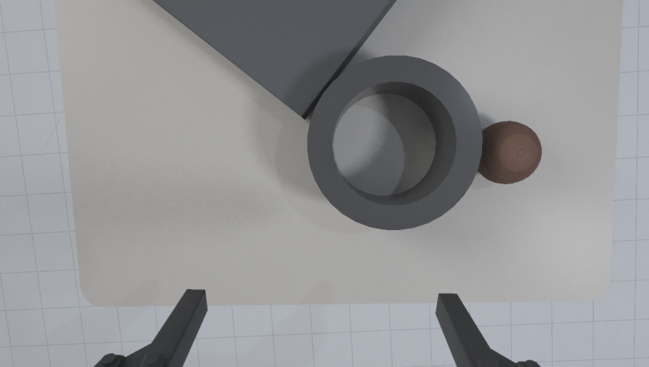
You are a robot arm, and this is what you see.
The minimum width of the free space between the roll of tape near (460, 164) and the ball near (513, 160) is 0.5 cm.
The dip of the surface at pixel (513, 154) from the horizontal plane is 11 deg.
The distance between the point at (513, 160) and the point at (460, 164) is 3.6 cm.
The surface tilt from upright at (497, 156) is 53 deg.
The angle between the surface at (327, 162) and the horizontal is 0 deg.
